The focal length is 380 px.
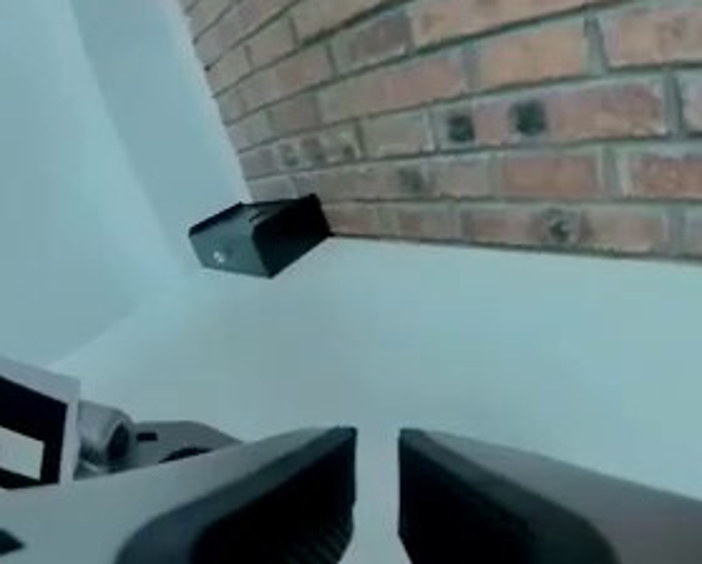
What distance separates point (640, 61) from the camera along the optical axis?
23.0 cm

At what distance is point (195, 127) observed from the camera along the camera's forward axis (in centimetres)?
68.2

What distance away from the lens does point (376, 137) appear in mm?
467

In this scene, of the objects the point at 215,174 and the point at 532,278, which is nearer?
the point at 532,278

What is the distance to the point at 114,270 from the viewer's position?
2.174ft

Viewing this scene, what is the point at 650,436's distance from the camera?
0.590 feet

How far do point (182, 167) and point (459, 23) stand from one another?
567 mm

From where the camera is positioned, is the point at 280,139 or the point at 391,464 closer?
the point at 391,464

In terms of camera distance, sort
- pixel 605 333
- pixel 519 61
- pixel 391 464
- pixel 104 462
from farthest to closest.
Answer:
pixel 519 61 → pixel 605 333 → pixel 391 464 → pixel 104 462

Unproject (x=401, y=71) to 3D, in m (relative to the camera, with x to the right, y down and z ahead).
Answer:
(0.055, -0.238, 0.390)

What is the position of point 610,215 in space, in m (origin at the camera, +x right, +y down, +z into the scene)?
(0.250, -0.062, 0.317)

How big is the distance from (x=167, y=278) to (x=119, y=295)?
0.320ft

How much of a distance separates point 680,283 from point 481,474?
0.323 metres

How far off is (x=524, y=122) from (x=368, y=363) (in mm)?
275

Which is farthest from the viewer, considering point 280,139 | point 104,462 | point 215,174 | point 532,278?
point 215,174

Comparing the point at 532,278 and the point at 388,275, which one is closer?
the point at 532,278

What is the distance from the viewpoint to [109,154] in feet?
1.995

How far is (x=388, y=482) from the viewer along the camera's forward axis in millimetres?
228

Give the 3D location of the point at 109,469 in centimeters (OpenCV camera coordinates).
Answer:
(-11.5, 9.0, 15.8)

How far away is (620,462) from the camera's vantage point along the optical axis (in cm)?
17.7

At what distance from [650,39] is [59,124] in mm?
820

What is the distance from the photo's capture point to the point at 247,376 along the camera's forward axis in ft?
1.240

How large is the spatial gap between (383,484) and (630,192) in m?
0.322
